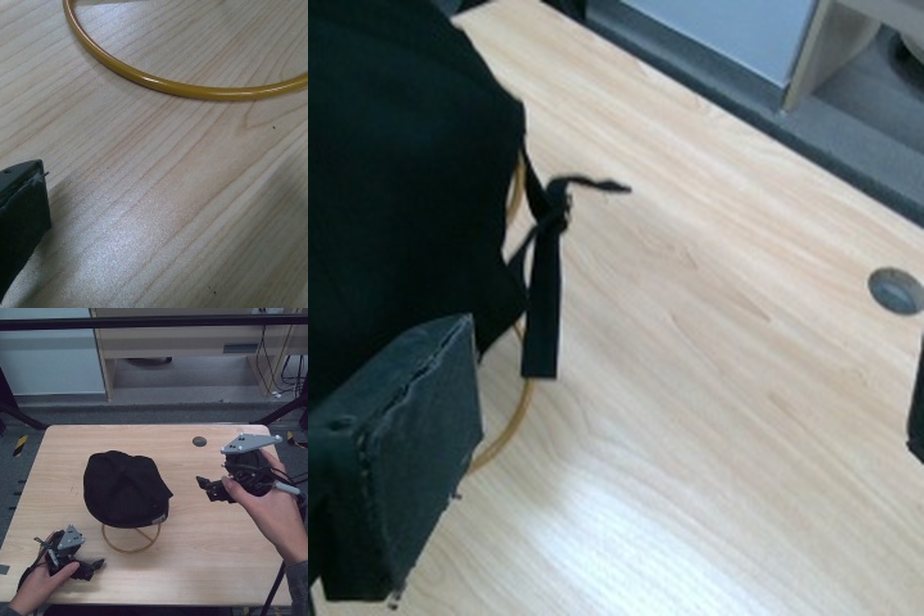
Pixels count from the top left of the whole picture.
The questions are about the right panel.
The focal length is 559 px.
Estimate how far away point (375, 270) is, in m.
0.173
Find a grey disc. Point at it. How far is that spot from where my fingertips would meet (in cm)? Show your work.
Where the fingertips would meet: at (689, 350), depth ~ 11.2 cm
Grey disc: at (897, 291), depth ~ 46.0 cm
Ahead = object depth - fingertip depth = 46.0 - 11.2 = 34.8 cm
Right of the fingertips ~ 20.0 cm
Down from the fingertips ~ -2.3 cm
Distance = sqrt(ahead**2 + right**2 + down**2) = sqrt(34.8**2 + 20.0**2 + (-2.3)**2) = 40.2 cm
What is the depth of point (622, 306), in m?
0.419
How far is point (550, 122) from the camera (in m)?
0.533
